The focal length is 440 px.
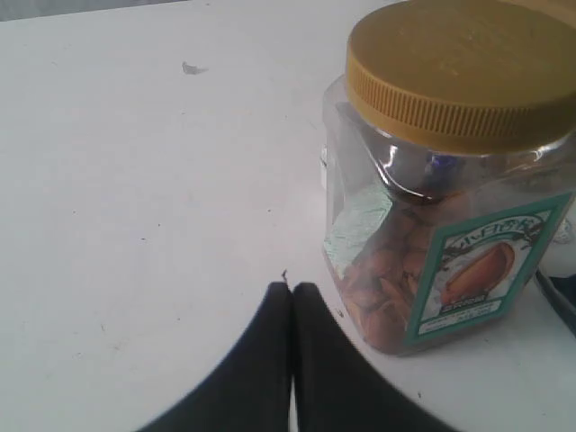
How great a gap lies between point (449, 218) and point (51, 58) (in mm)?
507

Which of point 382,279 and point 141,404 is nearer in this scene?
point 382,279

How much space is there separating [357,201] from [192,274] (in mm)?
140

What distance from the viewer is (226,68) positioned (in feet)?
1.607

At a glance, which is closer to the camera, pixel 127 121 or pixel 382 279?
pixel 382 279

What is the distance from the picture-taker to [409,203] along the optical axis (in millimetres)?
170

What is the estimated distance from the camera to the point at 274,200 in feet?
1.104

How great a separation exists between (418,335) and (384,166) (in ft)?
0.345

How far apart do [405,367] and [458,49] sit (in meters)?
0.165

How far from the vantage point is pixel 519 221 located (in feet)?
0.603

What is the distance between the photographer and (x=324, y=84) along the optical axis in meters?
0.461

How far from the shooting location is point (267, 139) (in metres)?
0.394

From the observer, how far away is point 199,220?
32.4 centimetres

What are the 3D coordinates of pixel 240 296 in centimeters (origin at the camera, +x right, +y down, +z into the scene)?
(-2.8, 6.2, 27.5)

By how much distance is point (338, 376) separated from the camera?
7.4 cm

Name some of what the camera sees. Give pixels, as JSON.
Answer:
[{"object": "tan-lidded clear jar", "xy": [451, 181]}]

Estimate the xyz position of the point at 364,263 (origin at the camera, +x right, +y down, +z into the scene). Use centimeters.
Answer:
(3.7, 3.2, 21.0)

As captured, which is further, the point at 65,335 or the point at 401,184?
the point at 65,335
